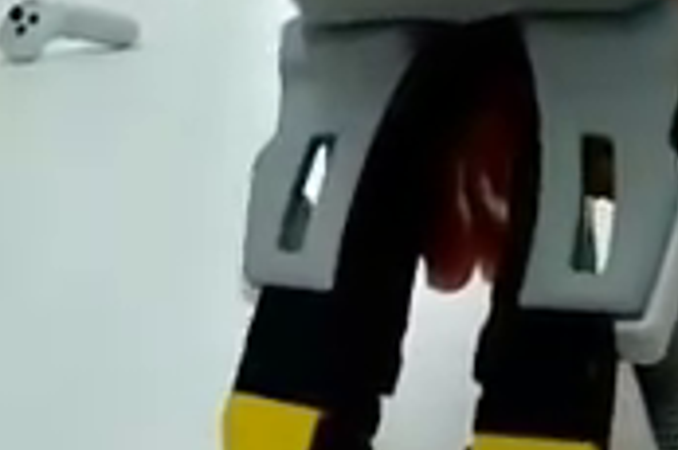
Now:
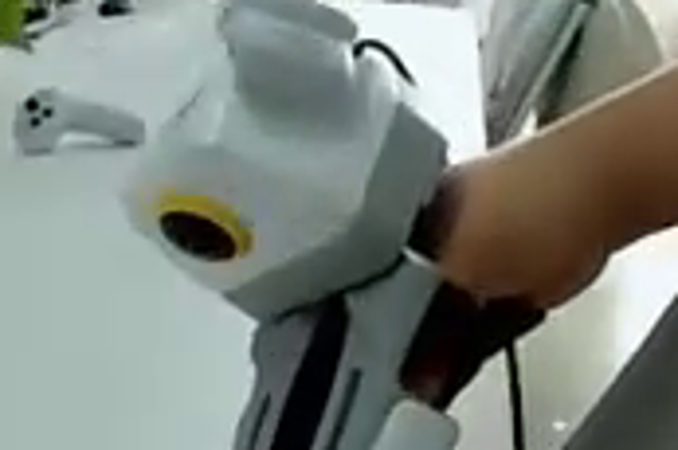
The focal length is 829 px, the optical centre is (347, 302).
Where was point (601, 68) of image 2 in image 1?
out of view
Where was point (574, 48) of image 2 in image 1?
out of view
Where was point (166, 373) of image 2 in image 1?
[175, 220]
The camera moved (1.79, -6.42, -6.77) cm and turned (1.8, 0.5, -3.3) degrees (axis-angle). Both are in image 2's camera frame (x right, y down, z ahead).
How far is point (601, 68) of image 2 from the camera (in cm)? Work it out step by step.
Match in image 1: out of view, so can't triangulate
Depth by eye ≈ 83.8 cm
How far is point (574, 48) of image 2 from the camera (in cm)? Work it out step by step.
Match in image 1: out of view, so can't triangulate
Depth by eye ≈ 83.8 cm
